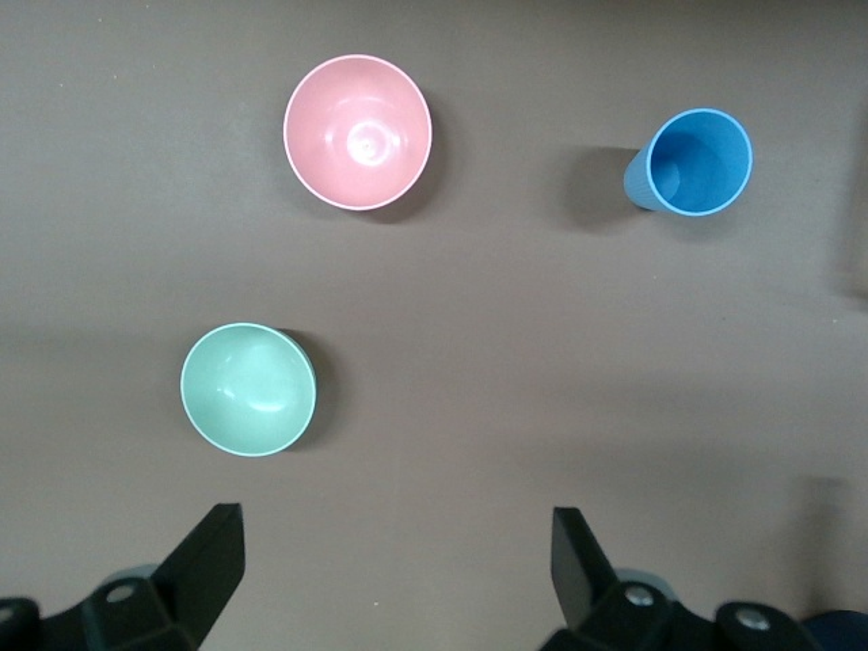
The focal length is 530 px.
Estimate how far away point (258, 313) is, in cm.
55.6
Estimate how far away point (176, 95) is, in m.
0.53
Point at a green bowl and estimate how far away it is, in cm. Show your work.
Position in the image: (248, 380)
Endpoints: (181, 389), (315, 389)
Apparent size = 315 - 181 = 134 px
Real size ≈ 13.0 cm
Depth = focal length × real size / apparent size = 530 × 13.0 / 134 = 51.4 cm
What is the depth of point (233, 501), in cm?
58.5
